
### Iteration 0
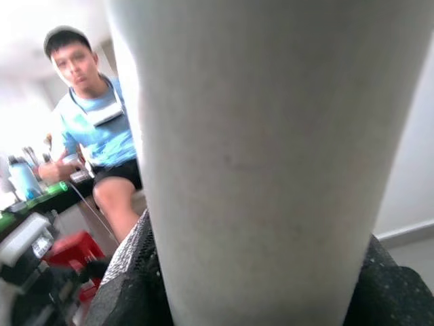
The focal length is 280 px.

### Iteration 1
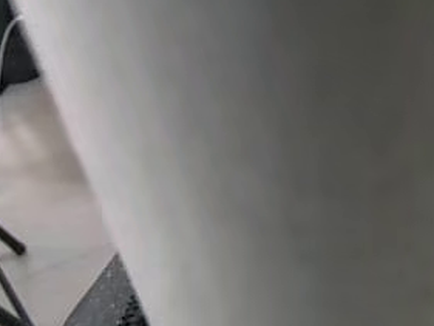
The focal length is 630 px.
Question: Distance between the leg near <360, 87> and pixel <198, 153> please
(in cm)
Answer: 1.4cm

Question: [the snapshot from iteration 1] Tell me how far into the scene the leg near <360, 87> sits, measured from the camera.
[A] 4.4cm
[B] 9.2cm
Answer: A

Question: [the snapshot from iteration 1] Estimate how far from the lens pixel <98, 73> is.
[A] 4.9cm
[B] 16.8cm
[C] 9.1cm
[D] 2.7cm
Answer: A

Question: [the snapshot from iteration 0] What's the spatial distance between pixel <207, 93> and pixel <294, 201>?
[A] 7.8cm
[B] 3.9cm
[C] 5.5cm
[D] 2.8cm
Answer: D

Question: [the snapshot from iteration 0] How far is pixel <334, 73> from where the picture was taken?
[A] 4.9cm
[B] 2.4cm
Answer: A

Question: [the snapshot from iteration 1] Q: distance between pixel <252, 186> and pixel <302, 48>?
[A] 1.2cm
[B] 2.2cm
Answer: A

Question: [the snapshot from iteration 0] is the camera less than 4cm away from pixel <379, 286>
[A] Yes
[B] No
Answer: B

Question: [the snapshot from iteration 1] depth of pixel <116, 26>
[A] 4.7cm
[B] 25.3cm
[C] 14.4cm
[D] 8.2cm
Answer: A

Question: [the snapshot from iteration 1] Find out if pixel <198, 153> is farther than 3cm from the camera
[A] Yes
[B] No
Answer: A

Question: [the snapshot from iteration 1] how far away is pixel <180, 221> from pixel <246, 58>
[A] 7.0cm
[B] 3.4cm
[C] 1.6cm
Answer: C

